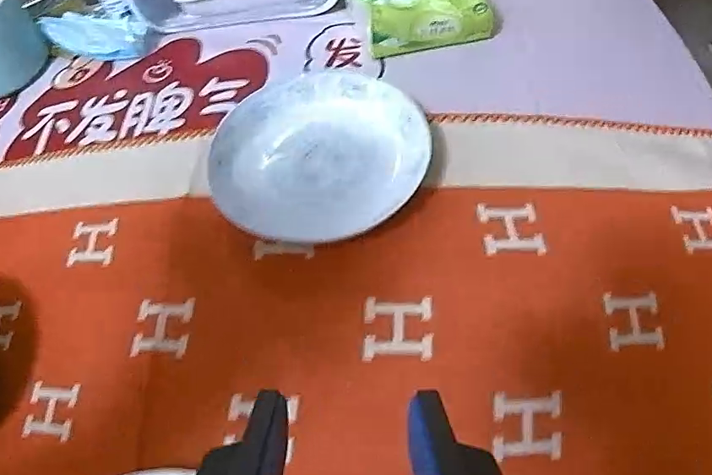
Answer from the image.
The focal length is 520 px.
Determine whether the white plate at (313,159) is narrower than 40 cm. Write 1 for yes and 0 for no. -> 1
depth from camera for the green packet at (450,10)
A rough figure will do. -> 45 cm
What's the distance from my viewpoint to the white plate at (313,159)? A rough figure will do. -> 42 cm
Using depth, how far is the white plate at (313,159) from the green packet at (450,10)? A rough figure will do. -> 21 cm
